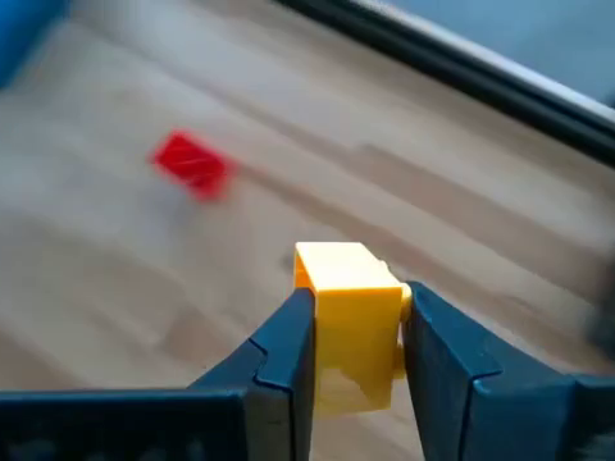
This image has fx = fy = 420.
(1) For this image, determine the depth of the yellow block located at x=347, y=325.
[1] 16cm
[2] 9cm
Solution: 2
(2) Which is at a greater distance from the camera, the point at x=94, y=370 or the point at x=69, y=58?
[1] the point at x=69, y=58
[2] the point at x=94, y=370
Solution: 1
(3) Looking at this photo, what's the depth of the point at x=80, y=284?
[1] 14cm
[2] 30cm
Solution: 2
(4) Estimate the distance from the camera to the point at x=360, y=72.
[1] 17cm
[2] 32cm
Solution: 2
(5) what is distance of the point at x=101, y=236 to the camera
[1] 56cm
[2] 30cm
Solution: 2
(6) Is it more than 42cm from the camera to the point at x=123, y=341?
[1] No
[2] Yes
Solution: 1
